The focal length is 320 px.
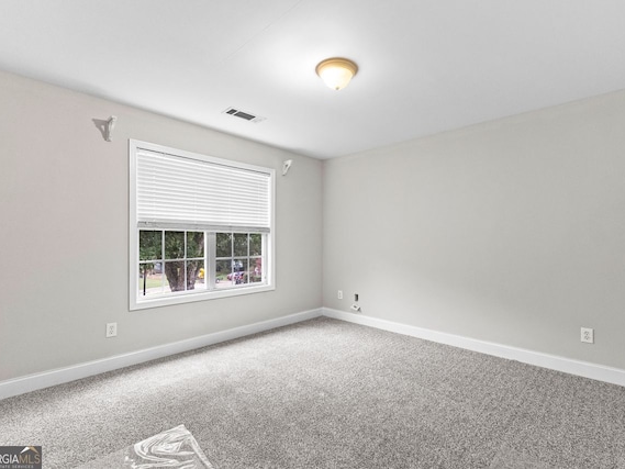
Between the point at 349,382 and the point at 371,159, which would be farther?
the point at 371,159

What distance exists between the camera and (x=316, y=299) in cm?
496

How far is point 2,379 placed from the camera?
2480mm

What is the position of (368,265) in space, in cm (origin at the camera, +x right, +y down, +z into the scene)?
(79, 43, 447)

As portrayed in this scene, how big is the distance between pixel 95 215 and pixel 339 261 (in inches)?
121

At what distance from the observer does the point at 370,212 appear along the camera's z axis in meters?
4.44

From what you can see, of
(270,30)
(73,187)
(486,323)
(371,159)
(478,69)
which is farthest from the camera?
(371,159)

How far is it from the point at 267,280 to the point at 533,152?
3399mm

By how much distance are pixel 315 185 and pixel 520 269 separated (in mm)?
2935

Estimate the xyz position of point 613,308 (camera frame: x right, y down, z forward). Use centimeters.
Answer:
(256, 62, 262)

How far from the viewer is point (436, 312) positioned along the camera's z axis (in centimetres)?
376

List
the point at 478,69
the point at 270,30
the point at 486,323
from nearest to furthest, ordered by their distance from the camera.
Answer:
1. the point at 270,30
2. the point at 478,69
3. the point at 486,323

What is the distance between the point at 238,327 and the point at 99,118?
2.61 meters

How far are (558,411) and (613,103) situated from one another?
2.54 m

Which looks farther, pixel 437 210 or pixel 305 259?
pixel 305 259

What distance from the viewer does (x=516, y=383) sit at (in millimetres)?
2598

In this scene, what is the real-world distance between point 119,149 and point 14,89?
30.5 inches

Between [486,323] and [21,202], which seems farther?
[486,323]

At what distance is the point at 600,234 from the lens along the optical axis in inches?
106

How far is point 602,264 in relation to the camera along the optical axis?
268 centimetres

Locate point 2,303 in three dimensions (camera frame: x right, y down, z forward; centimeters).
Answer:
(-231, 52, 248)

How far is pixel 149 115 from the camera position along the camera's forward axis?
128 inches

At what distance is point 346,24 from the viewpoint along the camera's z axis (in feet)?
6.20
